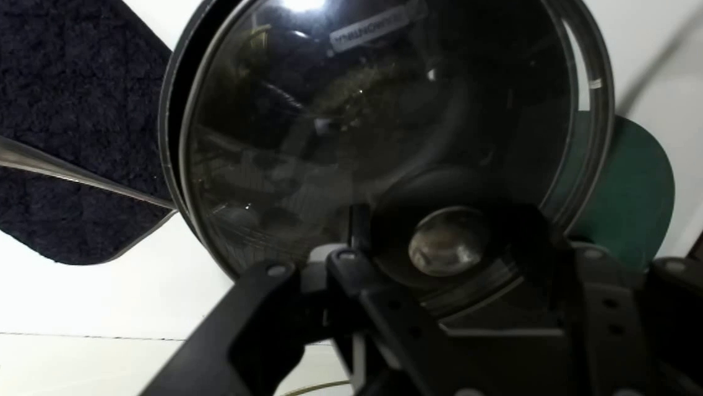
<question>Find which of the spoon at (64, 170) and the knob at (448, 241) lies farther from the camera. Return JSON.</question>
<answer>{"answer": "spoon"}</answer>
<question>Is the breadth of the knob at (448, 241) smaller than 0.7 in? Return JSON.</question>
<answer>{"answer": false}</answer>
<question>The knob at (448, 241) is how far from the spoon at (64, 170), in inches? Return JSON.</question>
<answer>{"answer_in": 9.9}</answer>
